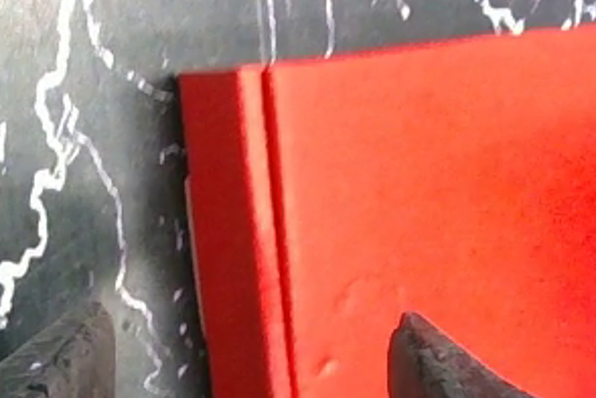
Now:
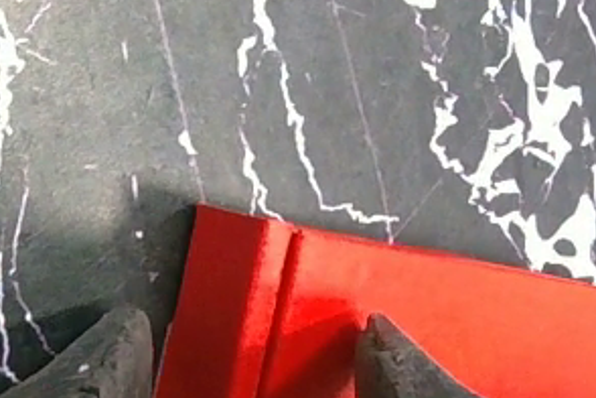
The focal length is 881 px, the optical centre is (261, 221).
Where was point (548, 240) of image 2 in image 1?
hidden
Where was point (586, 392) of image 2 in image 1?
[558, 150]
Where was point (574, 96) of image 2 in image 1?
out of view
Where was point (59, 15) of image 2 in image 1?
out of view
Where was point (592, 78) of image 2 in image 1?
out of view
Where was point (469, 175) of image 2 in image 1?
out of view
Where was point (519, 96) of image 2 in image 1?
out of view
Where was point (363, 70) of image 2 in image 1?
out of view
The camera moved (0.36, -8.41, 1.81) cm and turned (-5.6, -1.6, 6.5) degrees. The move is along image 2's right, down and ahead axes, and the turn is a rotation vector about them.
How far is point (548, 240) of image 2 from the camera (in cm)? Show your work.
Match in image 1: hidden, so can't triangulate
Depth ~ 21.7 cm
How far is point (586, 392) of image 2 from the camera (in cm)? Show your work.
Match in image 1: (558, 150)
Lens distortion: small
Corrected for the turn = (558, 150) rotated by (5.6, 1.6, -6.5) degrees = (575, 26)
Parallax in y = 26 - 392 = -366 px
Pixels from centre = 26 - 221 = -195 px
Depth = (focal length * move down - pixels from centre * move ahead) / parallax = (881 * (-8.41) - (-195) * 1.81) / (-366) = (-7409.21 - (-352.95)) / (-366) = -7056.26 / (-366) = 19.3 cm
